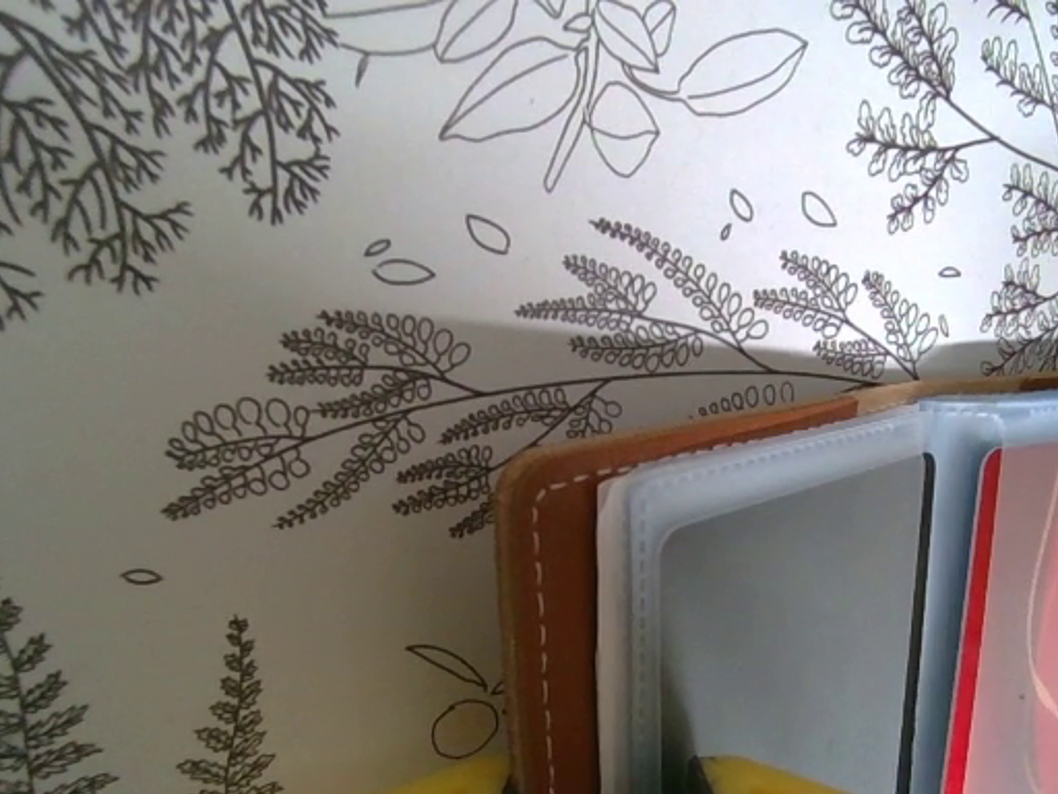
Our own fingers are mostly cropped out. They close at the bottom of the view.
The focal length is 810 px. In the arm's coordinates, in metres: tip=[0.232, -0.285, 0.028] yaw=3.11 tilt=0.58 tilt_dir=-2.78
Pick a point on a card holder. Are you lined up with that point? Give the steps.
Card holder: at (550, 623)
Going straight down, the gripper lands at: (611, 792)
Gap right in the image ≈ -0.011 m
Gap up in the image ≈ 0.027 m
Image right, in the arm's axes = (cos(yaw), sin(yaw)) = (cos(3.11), sin(3.11)) = (-1.000, 0.032)
Image up, in the arm's axes = (-sin(yaw), cos(yaw)) = (-0.032, -1.000)
Move = gap right × image right + gap up × image up = -0.011 × (-1.000, 0.032) + 0.027 × (-0.032, -1.000) = (0.010, -0.027) m
Goal = tip + move = (0.232, -0.285) + (0.010, -0.027) = (0.242, -0.312) m
Distance to move = √(0.010² + (-0.027)²) = 0.029 m
Lined up (within 0.02 m)? 0.029 ≥ 0.02, so no
